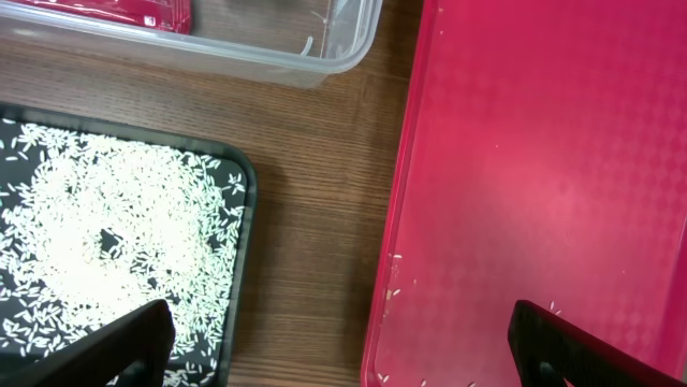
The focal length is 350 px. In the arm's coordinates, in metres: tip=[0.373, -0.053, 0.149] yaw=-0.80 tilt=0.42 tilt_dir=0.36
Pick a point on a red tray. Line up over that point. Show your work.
Red tray: at (538, 208)
Spot straight below the gripper: (303, 225)
Gap right in the image: about 0.192 m
Gap up in the image: about 0.011 m
Image right, in the arm's axes = (cos(yaw), sin(yaw)) = (cos(-0.80), sin(-0.80)) = (0.697, -0.717)
Image up, in the arm's axes = (-sin(yaw), cos(yaw)) = (0.717, 0.697)
Move = gap right * image right + gap up * image up = 0.192 * (0.697, -0.717) + 0.011 * (0.717, 0.697) = (0.142, -0.130) m
New position = tip + move = (0.373, -0.053) + (0.142, -0.130) = (0.515, -0.183) m
Length of the move = sqrt(0.142^2 + (-0.130)^2) = 0.193 m
Lined up before moving (within 0.02 m)? 0.193 >= 0.02, so no
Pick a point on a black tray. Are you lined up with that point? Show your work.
Black tray: at (25, 114)
Spot straight below the gripper: (303, 225)
Gap right in the image: about -0.170 m
Gap up in the image: about 0.073 m
Image right, in the arm's axes = (cos(yaw), sin(yaw)) = (cos(-0.80), sin(-0.80)) = (0.697, -0.717)
Image up, in the arm's axes = (-sin(yaw), cos(yaw)) = (0.717, 0.697)
Move = gap right * image right + gap up * image up = -0.170 * (0.697, -0.717) + 0.073 * (0.717, 0.697) = (-0.066, 0.173) m
New position = tip + move = (0.373, -0.053) + (-0.066, 0.173) = (0.307, 0.120) m
Length of the move = sqrt((-0.066)^2 + 0.173^2) = 0.185 m
Lined up (within 0.02 m)? 0.185 >= 0.02, so no
